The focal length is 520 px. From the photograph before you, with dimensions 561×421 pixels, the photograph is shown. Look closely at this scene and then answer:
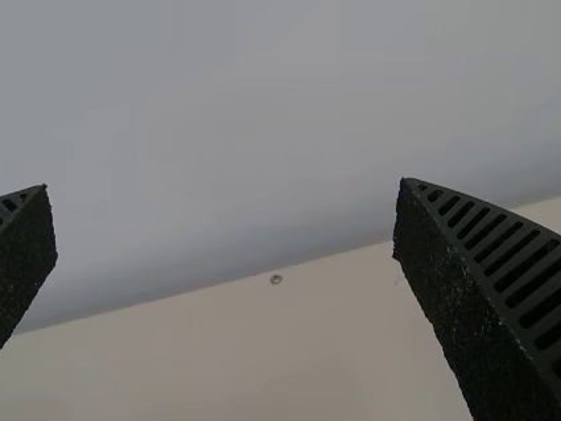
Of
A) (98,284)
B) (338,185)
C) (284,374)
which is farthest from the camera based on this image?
(98,284)

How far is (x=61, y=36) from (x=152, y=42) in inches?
3.84

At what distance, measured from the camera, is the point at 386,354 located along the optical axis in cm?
47.4

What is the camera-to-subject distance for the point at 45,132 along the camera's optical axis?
59.5 cm

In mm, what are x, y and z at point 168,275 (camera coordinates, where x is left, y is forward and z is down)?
(153, 701, 88)

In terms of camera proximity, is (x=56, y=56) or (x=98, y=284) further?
(x=98, y=284)

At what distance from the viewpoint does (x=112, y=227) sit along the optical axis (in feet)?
2.19

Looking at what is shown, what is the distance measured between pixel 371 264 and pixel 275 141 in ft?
0.58

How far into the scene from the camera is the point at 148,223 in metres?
0.66

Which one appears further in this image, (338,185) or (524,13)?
(338,185)

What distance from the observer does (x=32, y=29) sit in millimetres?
531

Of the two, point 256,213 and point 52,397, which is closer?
point 52,397

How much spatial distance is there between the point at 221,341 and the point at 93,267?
246mm

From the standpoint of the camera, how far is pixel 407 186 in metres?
0.12

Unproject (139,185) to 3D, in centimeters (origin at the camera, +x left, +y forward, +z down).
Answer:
(17.4, 63.3, -3.1)

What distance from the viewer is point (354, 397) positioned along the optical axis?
448mm

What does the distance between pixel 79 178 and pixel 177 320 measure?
21.1 cm

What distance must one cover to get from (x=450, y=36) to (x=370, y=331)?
0.31 m

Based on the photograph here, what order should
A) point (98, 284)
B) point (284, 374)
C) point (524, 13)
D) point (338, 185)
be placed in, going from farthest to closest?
point (98, 284) → point (338, 185) → point (524, 13) → point (284, 374)

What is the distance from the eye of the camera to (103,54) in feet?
1.79

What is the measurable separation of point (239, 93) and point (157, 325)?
28.6cm

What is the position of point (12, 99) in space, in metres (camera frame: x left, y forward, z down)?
(0.305, 0.573, -0.126)

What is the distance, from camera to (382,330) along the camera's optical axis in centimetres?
49.8
